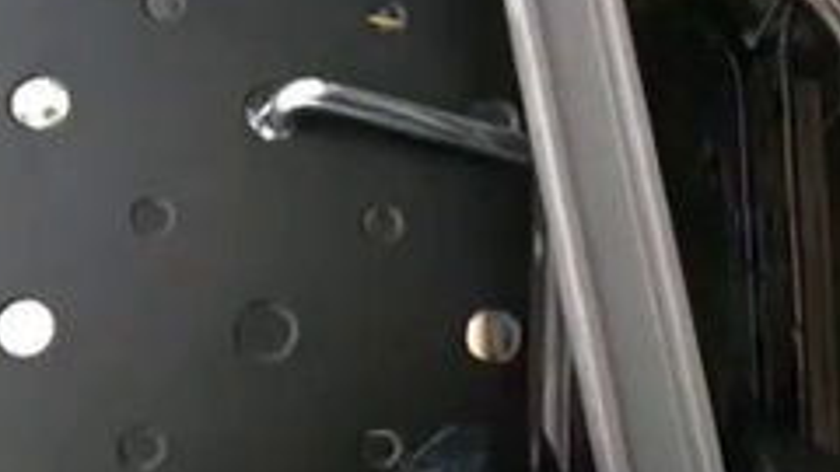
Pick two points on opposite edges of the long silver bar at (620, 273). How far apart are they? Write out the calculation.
True size: about 1.1 cm
Edges: (562, 285), (678, 262)
Apparent size = sqrt((678 - 562)^2 + (285 - 262)^2) = 118 px
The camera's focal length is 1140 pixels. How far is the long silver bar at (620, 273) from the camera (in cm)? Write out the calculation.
Distance from the camera = focal length * true size / apparent size = 1140 * 1.1 / 118 = 10.6 cm
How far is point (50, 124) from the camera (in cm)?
12.2
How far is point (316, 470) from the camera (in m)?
0.119
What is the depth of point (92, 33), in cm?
12.5
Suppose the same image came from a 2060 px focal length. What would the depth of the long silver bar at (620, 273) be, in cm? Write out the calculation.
Distance from the camera = focal length * true size / apparent size = 2060 * 1.1 / 118 = 19.2 cm
